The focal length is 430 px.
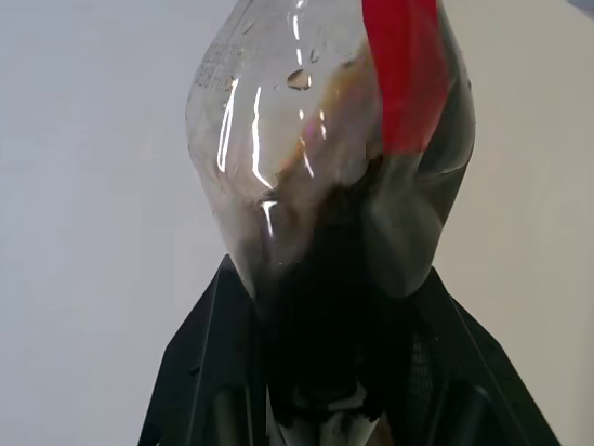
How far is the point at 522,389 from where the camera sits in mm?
63

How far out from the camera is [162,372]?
0.199 ft

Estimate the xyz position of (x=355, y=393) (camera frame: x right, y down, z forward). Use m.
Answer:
(0.009, 0.028, 0.070)

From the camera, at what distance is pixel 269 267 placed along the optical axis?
0.06m

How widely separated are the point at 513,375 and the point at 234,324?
42mm

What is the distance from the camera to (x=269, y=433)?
73 millimetres

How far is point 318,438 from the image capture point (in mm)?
73

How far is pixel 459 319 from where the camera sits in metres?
0.07

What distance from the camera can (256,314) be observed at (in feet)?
0.22

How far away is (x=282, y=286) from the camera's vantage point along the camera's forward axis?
0.06 metres

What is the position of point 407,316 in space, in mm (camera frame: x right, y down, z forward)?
(17, 15, 69)

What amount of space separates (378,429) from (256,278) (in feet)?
0.13

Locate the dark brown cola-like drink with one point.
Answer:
(333,265)

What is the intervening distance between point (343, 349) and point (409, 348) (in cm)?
1.0
